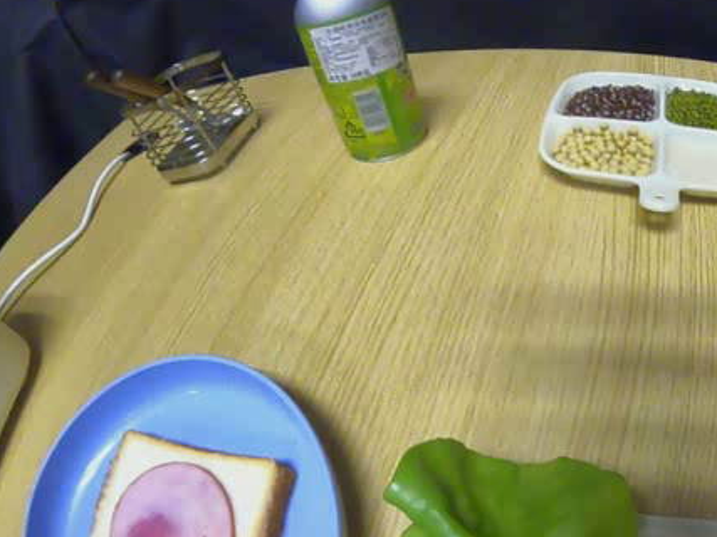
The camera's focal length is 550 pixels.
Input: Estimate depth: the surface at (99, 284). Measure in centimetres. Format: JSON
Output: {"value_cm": 44.5}
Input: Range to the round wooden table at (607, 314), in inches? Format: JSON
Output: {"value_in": 9.8}
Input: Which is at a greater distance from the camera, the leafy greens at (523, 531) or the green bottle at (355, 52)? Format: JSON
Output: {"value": "green bottle"}
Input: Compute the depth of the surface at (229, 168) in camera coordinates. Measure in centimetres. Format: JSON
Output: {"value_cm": 49.5}
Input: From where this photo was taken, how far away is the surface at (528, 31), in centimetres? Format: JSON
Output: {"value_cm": 56.3}
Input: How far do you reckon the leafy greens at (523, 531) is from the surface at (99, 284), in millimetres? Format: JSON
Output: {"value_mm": 420}
